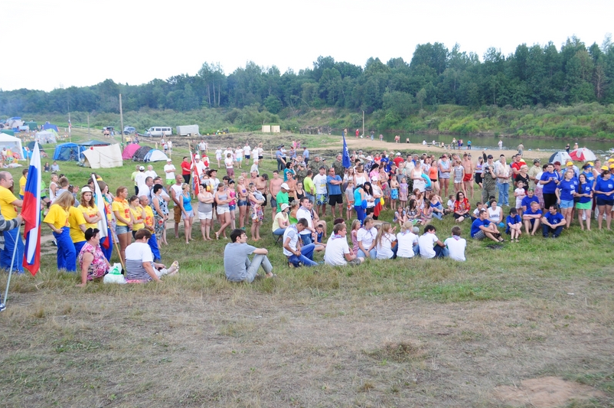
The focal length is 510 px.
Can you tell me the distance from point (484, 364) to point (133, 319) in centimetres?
416

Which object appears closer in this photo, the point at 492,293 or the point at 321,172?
the point at 492,293

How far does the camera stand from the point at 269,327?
630cm

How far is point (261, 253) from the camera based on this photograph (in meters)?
8.25

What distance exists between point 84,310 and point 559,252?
341 inches

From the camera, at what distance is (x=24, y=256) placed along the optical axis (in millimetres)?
7331

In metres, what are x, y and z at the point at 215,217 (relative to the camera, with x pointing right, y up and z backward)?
(-2.40, -0.34, -13.57)

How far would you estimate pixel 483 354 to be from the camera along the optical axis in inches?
208

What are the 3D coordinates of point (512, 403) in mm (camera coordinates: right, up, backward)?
(1771, -1714, -4289)

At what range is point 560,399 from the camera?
4.30m

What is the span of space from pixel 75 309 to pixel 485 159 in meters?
12.5

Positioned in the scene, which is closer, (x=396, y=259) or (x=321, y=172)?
(x=396, y=259)

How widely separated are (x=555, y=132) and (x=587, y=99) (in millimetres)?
16525

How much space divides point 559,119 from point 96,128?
66515 millimetres

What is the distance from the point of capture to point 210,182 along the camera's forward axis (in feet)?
41.3

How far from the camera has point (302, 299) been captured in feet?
24.6

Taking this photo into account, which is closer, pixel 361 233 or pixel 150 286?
pixel 150 286

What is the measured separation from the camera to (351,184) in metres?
13.4

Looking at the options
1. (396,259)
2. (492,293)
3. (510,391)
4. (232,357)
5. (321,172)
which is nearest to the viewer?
(510,391)

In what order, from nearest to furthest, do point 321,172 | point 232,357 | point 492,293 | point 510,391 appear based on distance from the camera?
point 510,391
point 232,357
point 492,293
point 321,172

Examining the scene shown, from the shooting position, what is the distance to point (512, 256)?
384 inches

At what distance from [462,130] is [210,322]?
67.1 metres

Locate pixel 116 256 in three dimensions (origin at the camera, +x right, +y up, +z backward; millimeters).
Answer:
(-3845, -1069, -10599)
